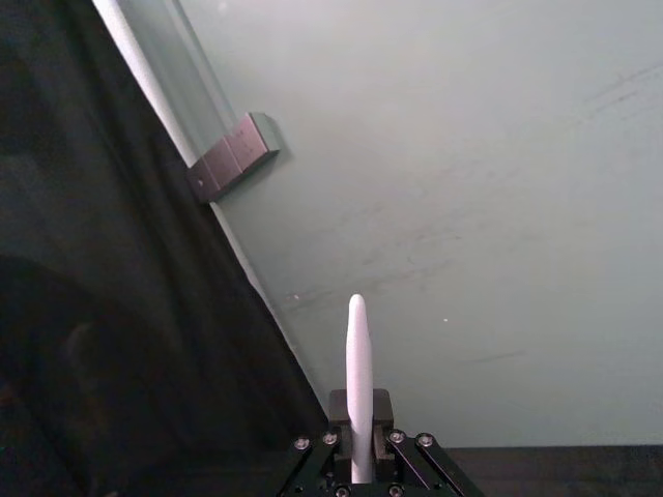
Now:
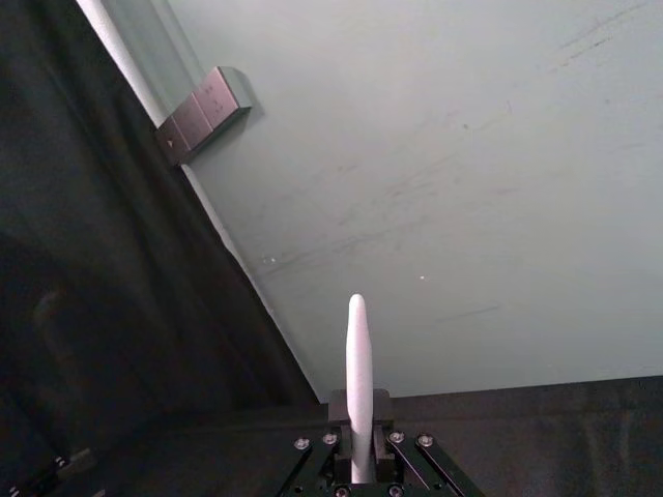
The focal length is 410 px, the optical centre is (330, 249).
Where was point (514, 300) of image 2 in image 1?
[540, 346]
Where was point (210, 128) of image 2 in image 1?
[240, 170]
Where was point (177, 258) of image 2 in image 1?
[203, 293]
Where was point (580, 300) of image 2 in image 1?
[610, 349]
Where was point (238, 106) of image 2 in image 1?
[267, 149]
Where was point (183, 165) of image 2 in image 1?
[212, 203]
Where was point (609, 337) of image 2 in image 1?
[642, 388]
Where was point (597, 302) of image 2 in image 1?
[628, 352]
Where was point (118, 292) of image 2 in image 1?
[145, 326]
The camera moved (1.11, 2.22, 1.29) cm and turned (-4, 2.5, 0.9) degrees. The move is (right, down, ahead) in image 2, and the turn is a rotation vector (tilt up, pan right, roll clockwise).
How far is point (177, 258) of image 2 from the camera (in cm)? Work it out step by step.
Same point in image 1: (203, 293)
Lens distortion: small
With the camera's turn undone = (203, 293) rotated by (4, -2.5, -0.9) degrees = (184, 267)
Shift in y = 267 - 258 = 9 px, too small to triangulate
Depth by eye: about 92.3 cm
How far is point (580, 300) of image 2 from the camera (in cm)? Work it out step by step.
Same point in image 1: (610, 349)
Lens distortion: small
With the camera's turn undone = (610, 349) rotated by (4, -2.5, -0.9) degrees = (582, 313)
Shift in y = 313 - 300 = 13 px
Pixels from centre = 313 - 249 = 64 px
Depth = (focal length * move down - pixels from centre * move ahead) / shift = (410 * 2.22 - 64 * 1.29) / 13 = (910.2 - 82.56) / 13 = 827.64 / 13 = 63.7 cm
